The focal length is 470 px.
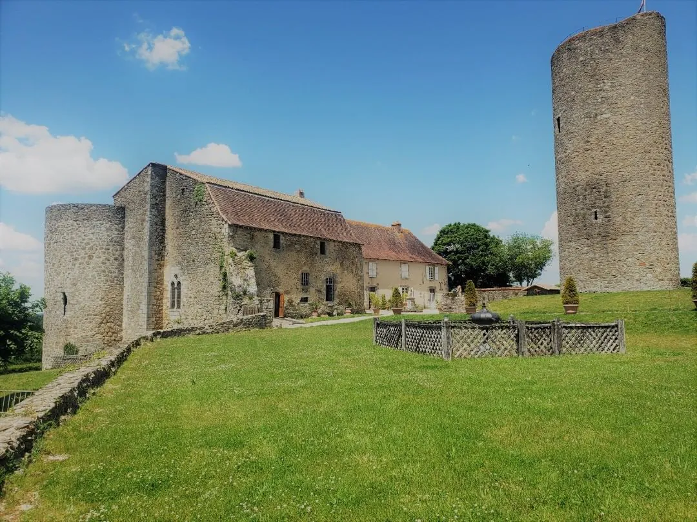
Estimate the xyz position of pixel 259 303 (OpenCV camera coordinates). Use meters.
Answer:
(-5.29, 2.52, 27.94)

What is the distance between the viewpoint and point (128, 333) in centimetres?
3206

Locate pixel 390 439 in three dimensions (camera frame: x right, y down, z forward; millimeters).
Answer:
(575, 2437, 6371)

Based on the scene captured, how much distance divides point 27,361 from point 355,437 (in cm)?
5196

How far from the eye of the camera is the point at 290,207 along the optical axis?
35.6 metres

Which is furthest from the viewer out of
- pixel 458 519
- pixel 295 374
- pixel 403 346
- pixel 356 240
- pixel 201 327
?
pixel 356 240

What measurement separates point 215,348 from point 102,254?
19522 mm

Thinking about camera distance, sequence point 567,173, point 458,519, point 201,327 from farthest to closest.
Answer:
point 567,173 > point 201,327 > point 458,519

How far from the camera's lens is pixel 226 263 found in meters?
28.5

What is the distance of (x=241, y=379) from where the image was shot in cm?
1094

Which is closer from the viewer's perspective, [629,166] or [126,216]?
[629,166]

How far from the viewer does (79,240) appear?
105ft

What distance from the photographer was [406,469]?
5406mm

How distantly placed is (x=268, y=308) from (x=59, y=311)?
15.2 metres

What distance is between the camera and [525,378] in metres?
10.0

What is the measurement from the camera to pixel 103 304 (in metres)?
32.0

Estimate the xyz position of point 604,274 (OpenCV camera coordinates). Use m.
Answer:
(15.13, 0.78, 27.69)

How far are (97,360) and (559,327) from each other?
43.9 feet

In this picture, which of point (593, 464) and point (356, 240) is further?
point (356, 240)

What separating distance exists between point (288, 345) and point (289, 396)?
8.41 m

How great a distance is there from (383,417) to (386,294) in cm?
3749

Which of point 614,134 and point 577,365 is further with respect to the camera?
point 614,134

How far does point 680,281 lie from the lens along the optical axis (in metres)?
28.8
